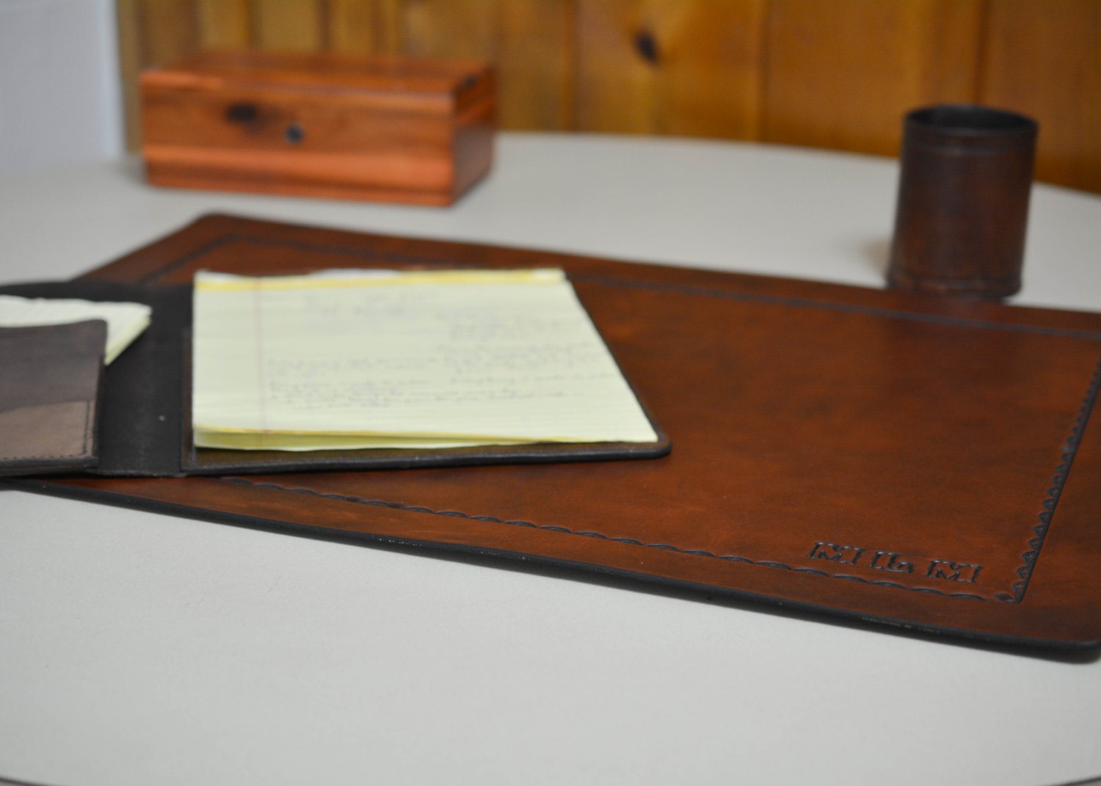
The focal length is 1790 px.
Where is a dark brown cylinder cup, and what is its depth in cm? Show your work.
Location: (962, 200)
Edges: (949, 293), (975, 106)
Apparent size = √((975 - 949)² + (293 - 106)²) = 189 px
True size ≈ 10.9 cm
Distance = focal length × true size / apparent size = 1790 × 10.9 / 189 = 103.2 cm
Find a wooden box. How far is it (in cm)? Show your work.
Location: (319, 125)
Edges: (144, 121), (491, 131)
Apparent size = √((491 - 144)² + (131 - 121)²) = 347 px
True size ≈ 23.7 cm
Distance = focal length × true size / apparent size = 1790 × 23.7 / 347 = 122.3 cm
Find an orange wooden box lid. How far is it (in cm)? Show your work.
Location: (326, 74)
Edges: (147, 70), (484, 81)
Apparent size = √((484 - 147)² + (81 - 70)²) = 337 px
True size ≈ 23.3 cm
Distance = focal length × true size / apparent size = 1790 × 23.3 / 337 = 123.8 cm
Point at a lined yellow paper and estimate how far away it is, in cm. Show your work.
Location: (404, 362)
Edges: (196, 356), (619, 372)
Apparent size = √((619 - 196)² + (372 - 356)²) = 423 px
True size ≈ 21.1 cm
Distance = focal length × true size / apparent size = 1790 × 21.1 / 423 = 89.3 cm
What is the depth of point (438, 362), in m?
0.894
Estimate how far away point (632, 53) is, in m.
1.535
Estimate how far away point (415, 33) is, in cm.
157.1
